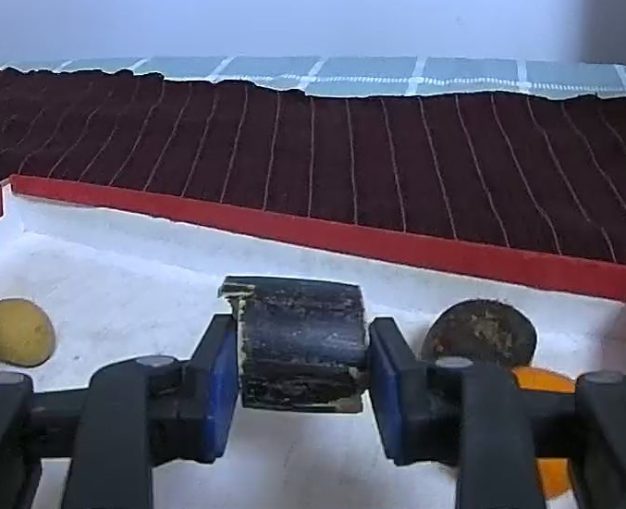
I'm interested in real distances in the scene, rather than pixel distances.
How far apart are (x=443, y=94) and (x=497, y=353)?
30.1 cm

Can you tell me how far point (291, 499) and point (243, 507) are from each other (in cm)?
1.5

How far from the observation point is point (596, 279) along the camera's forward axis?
0.25 m

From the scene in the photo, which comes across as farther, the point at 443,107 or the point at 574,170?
the point at 443,107

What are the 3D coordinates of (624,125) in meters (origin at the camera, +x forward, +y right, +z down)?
(0.427, 0.212, -0.082)

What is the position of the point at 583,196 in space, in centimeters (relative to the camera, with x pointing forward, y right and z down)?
(35.9, 14.9, -2.9)

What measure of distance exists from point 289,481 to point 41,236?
205mm

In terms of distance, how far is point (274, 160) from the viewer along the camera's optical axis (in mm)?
422

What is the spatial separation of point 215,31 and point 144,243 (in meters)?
0.65

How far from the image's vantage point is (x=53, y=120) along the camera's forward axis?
50.5 cm

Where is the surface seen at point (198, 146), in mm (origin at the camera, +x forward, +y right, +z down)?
(448, -76, -71)

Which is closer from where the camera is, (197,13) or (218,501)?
(218,501)

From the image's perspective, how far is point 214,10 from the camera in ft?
2.90

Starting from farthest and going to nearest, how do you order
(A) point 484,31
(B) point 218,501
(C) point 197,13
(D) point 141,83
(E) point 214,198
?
(C) point 197,13 → (A) point 484,31 → (D) point 141,83 → (E) point 214,198 → (B) point 218,501

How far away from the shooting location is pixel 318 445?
0.23 m

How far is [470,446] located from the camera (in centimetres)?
7.6

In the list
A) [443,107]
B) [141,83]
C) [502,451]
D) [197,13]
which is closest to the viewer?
[502,451]

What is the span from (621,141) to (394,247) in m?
0.22

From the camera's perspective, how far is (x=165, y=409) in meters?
0.10

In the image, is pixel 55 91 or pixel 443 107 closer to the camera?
pixel 443 107

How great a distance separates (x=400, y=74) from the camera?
22.19 inches

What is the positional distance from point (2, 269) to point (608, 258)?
295 millimetres

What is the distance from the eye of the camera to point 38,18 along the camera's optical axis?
3.243ft
